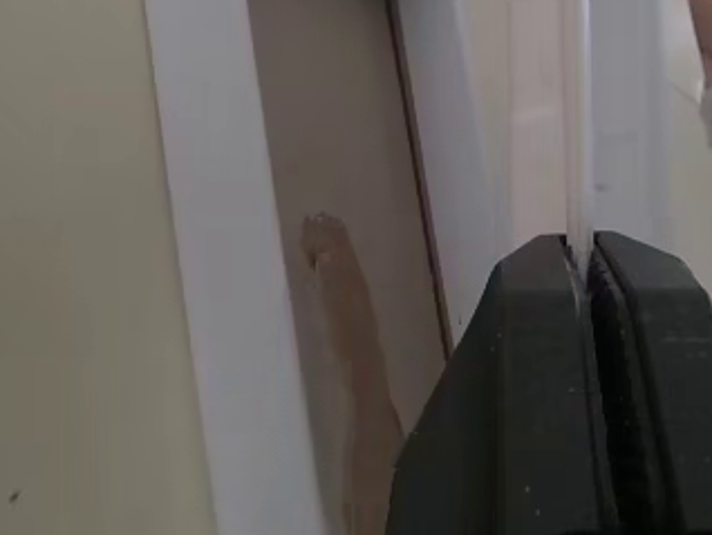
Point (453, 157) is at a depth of 22.6 cm.
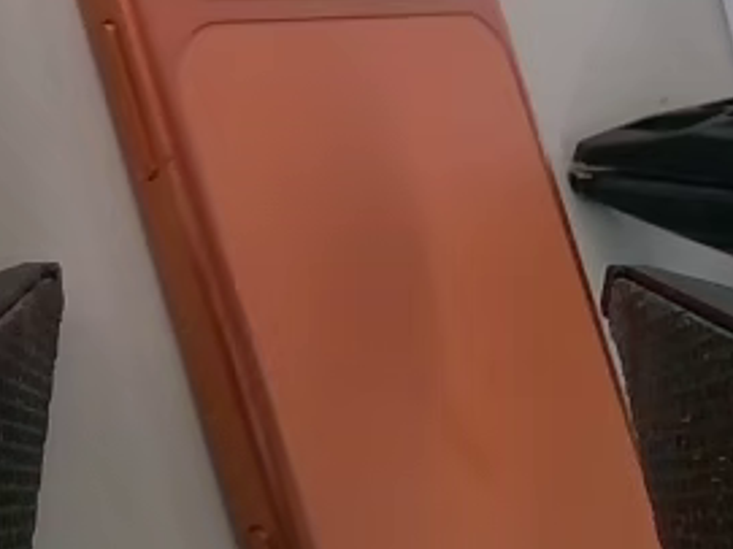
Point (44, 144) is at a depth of 10.7 cm.
